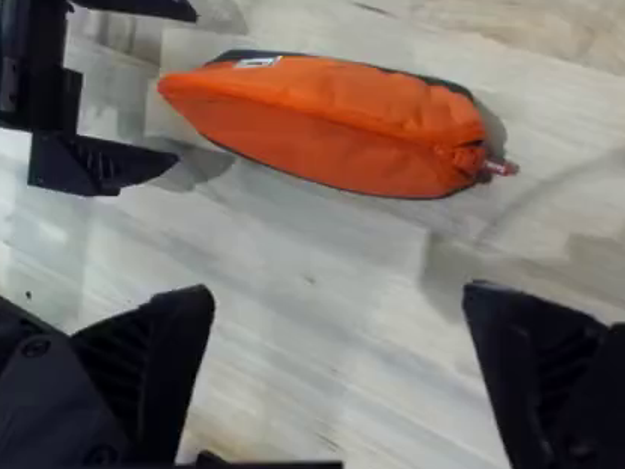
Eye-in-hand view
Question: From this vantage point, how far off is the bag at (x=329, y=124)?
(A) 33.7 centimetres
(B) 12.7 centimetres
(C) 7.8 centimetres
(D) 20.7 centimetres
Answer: (A) 33.7 centimetres

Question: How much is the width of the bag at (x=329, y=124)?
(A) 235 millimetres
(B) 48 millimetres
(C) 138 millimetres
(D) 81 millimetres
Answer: (D) 81 millimetres

